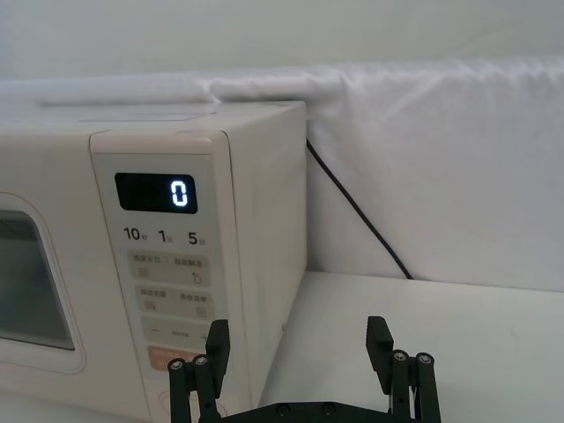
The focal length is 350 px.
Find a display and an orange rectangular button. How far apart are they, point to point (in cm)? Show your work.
Display: at (142, 191), depth ≈ 20.7 cm
Orange rectangular button: at (161, 356), depth ≈ 25.5 cm
Difference in the image plane ≈ 11.9 cm
Depth difference = 25.5 - 20.7 = 4.8 cm
Straight-line distance = √(difference in the image plane² + depth difference²) = √(11.9² + 4.8²) = 12.8 cm
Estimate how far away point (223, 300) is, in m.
0.223
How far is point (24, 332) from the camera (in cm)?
29.5
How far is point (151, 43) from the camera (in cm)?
58.3
